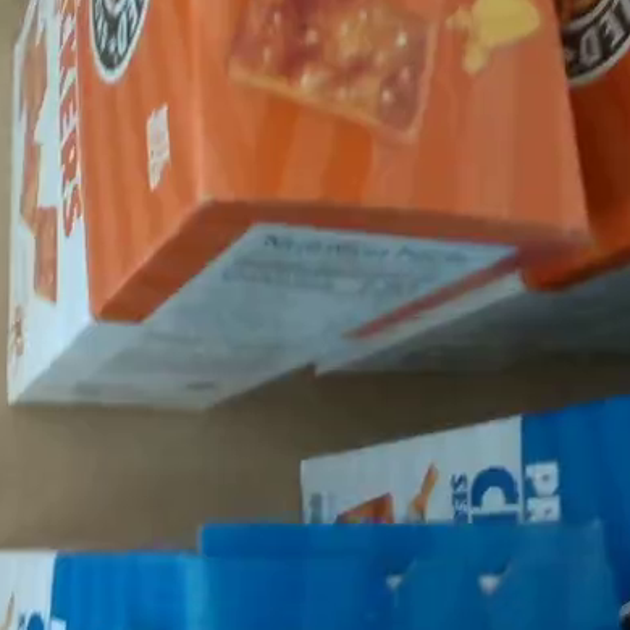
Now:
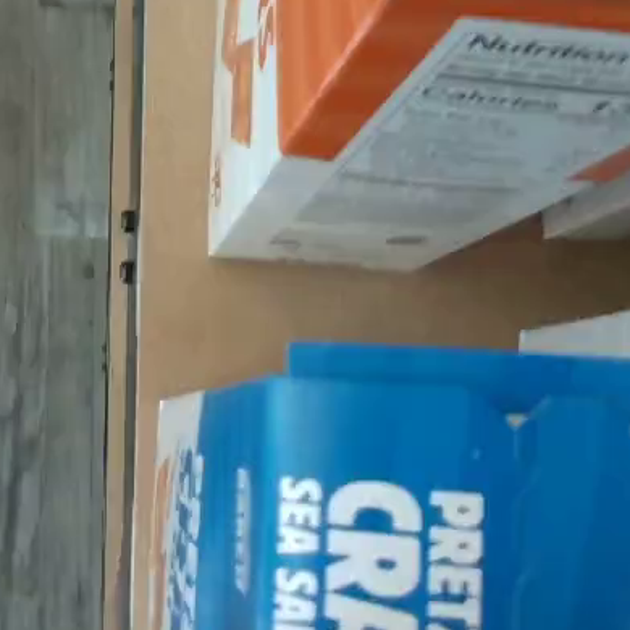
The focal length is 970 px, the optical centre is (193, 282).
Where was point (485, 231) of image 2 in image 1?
[270, 376]
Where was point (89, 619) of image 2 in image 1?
out of view
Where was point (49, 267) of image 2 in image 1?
out of view
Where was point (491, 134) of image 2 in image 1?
[279, 305]
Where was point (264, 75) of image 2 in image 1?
[70, 242]
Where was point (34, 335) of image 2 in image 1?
out of view
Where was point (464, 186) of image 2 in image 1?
[254, 342]
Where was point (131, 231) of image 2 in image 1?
out of view
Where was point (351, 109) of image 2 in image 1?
[160, 286]
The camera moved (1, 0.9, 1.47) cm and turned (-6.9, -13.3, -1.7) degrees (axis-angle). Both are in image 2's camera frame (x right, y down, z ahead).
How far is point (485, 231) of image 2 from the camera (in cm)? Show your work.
Same point in image 1: (270, 376)
Lens distortion: small
Corrected for the turn = (270, 376) rotated by (6.9, 13.3, 1.7) degrees = (503, 266)
Disparity in y = 266 - 231 = 35 px
Pixels from centre = 266 - 282 = -16 px
Depth = (focal length * move down - pixels from centre * move ahead) / disparity = (970 * 0.9 - (-16) * 1.47) / 35 = (873 - (-23.52)) / 35 = 896.52 / 35 = 25.6 cm
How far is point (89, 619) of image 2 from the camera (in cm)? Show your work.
Same point in image 1: out of view, so can't triangulate
Depth: about 100.5 cm
